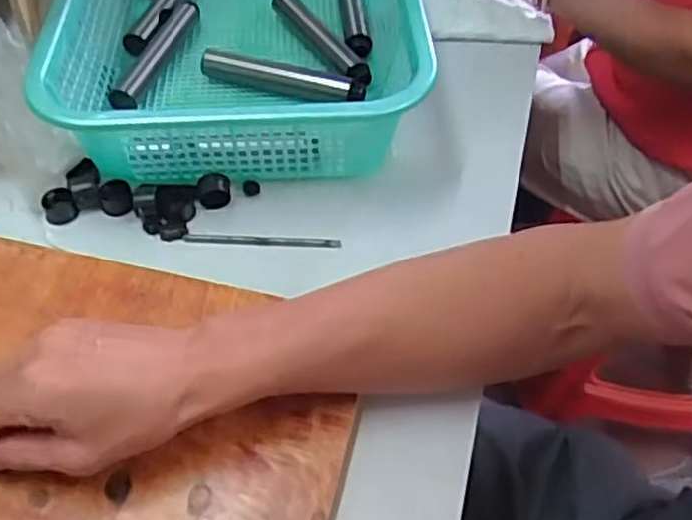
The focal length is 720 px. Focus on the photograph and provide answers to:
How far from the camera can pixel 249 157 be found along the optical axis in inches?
21.90

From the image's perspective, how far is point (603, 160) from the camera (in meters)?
0.76

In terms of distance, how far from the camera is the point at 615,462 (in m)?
0.57

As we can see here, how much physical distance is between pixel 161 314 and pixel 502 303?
0.726 feet

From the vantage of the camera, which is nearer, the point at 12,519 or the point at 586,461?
the point at 12,519

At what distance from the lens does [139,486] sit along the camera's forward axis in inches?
16.51

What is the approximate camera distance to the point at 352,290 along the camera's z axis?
42.9cm

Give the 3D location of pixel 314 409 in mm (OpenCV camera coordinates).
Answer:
(-19, 89, 444)

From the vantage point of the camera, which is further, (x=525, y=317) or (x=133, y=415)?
(x=525, y=317)

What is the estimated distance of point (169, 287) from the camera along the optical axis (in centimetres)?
49.9

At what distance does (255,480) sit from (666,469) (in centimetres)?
83.9

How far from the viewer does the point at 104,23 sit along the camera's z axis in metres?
0.63

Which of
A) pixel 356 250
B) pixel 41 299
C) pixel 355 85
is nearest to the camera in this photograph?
pixel 41 299

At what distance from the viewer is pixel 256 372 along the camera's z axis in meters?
0.40

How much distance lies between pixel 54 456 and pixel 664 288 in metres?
0.32

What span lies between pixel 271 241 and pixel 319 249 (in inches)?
1.44

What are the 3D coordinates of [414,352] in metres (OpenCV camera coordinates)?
(0.039, 0.052, 0.422)

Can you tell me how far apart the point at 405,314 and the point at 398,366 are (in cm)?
3.0

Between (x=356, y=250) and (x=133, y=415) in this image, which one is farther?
(x=356, y=250)

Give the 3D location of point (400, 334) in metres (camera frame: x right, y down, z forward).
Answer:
(0.031, 0.042, 0.419)

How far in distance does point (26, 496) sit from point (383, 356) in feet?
0.70

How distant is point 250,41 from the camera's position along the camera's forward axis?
682 mm

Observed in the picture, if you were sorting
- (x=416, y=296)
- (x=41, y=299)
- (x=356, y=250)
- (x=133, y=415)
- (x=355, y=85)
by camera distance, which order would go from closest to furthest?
(x=133, y=415) < (x=416, y=296) < (x=41, y=299) < (x=356, y=250) < (x=355, y=85)
